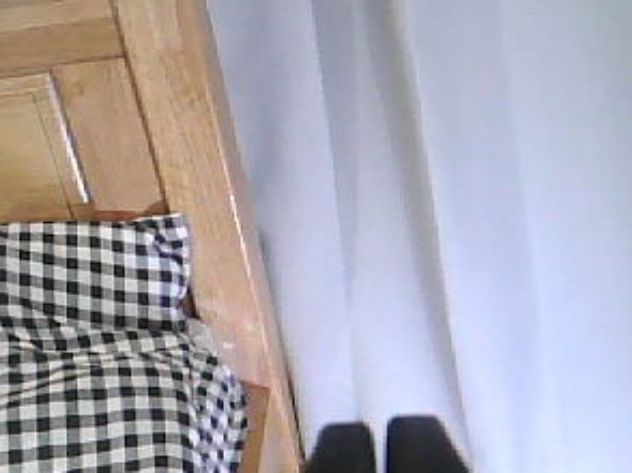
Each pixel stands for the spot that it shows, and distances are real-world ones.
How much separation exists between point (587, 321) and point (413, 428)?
38.39 inches

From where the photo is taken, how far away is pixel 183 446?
30.85 inches

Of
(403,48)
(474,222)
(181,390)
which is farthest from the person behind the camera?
(474,222)

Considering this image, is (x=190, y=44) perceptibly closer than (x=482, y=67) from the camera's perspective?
Yes

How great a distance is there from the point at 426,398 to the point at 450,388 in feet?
0.089

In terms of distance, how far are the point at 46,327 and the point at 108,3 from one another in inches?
10.67

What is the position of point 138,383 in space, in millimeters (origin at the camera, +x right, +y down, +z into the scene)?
(-134, 112, 821)

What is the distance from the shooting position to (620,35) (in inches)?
37.05

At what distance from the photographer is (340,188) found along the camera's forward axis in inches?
40.92

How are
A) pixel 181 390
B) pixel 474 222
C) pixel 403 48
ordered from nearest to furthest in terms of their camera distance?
pixel 181 390 → pixel 403 48 → pixel 474 222

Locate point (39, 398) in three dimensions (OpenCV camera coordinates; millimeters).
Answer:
(-202, 120, 803)

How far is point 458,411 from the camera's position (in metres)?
1.069

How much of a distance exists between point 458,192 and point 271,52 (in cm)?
21.8

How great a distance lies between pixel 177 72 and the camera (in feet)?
2.865

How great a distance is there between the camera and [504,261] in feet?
3.346

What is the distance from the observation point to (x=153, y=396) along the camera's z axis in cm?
81.2

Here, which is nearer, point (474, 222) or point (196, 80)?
point (196, 80)

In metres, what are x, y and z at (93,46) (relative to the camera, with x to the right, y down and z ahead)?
(-0.179, -0.154, 0.875)

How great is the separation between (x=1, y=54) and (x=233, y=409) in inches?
13.78

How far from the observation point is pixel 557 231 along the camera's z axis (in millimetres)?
1020

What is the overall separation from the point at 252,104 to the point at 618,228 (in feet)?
1.207

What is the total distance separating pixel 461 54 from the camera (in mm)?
940
